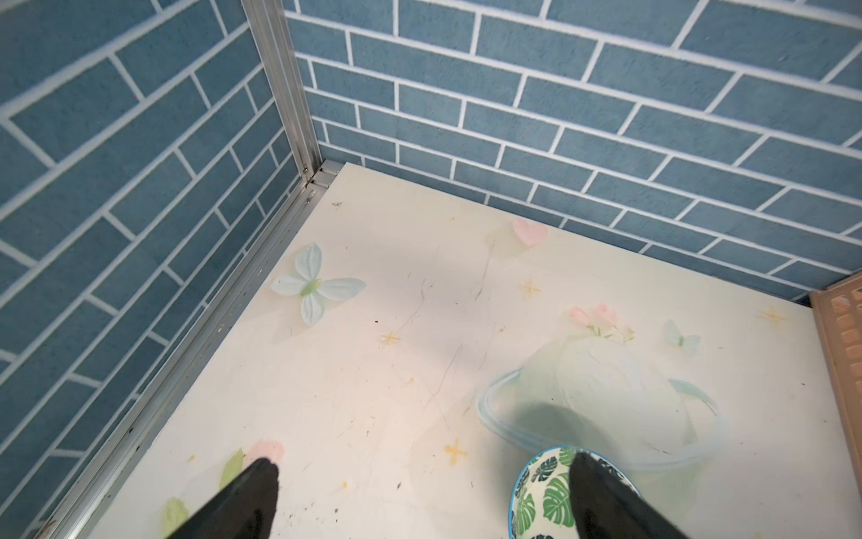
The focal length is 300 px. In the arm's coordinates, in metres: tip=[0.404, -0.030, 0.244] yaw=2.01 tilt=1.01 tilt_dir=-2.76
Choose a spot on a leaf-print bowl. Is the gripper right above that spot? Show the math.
Leaf-print bowl: pixel (540, 506)
Spot straight below the gripper: (402, 469)
Offset right in the picture ≈ 0.127 m
Offset up in the picture ≈ -0.028 m
Picture right, in the arm's axes = (cos(yaw), sin(yaw)) = (cos(2.01), sin(2.01)) = (-0.425, 0.905)
Picture up, in the arm's axes = (-sin(yaw), cos(yaw)) = (-0.905, -0.425)
Move = offset right × picture right + offset up × picture up = 0.127 × (-0.425, 0.905) + (-0.028) × (-0.905, -0.425) = (-0.029, 0.127) m
Goal = tip + move = (0.404, -0.030) + (-0.029, 0.127) = (0.375, 0.097) m
Distance to move = √((-0.029)² + 0.127²) = 0.130 m
Lined up (within 0.02 m)? 0.130 ≥ 0.02, so no
